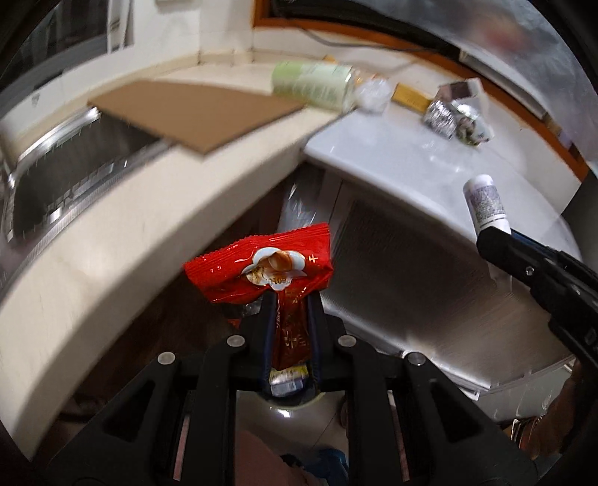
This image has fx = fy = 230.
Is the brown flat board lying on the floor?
No, the brown board is resting on the pale counter, partly over the sink.

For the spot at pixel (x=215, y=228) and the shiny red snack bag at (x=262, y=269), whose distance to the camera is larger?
the spot at pixel (x=215, y=228)

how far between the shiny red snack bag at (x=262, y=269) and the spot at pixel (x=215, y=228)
8.0 cm

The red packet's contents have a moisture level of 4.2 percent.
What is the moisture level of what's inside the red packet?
The moisture level of the red packet's contents is 4.2 percent.

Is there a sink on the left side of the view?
Yes, there is a metal sink set into the counter on the left.

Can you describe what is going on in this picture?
A black gripper holds up a shiny red packet in a small kitchen-like space. Behind it, a pale counter with a metal sink and a brown board curves around to a glossy white surface, where a green-labelled container and some crumpled shiny items sit at the back. A second set of black jaws on the right is near a small white cylindrical container.

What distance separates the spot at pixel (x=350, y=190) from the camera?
22.5 cm

